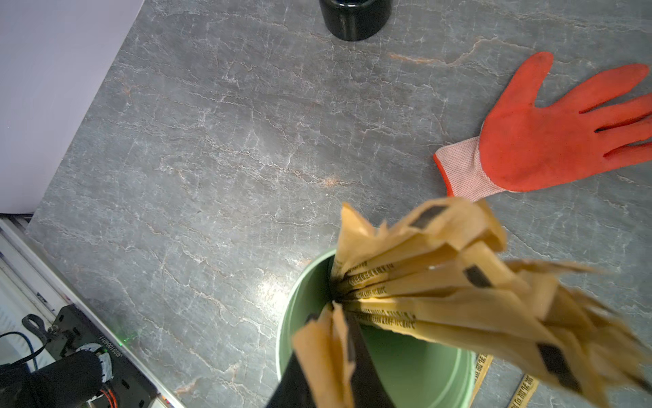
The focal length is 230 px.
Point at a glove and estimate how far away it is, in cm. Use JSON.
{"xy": [537, 148], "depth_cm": 24.0}
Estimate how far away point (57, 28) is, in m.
0.384
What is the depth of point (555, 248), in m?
0.240
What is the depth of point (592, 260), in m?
0.233
